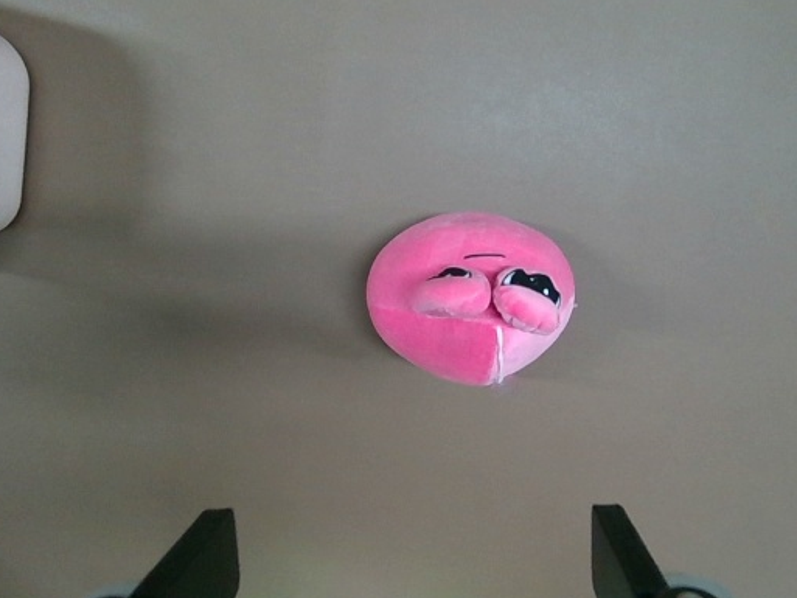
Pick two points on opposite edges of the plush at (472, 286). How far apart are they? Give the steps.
Real size ≈ 15.2 cm
Edges: (430, 372), (507, 218)
Apparent size = √((507 - 430)² + (372 - 218)²) = 172 px
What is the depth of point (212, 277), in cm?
62.0
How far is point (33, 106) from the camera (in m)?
0.584
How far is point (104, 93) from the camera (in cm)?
58.1
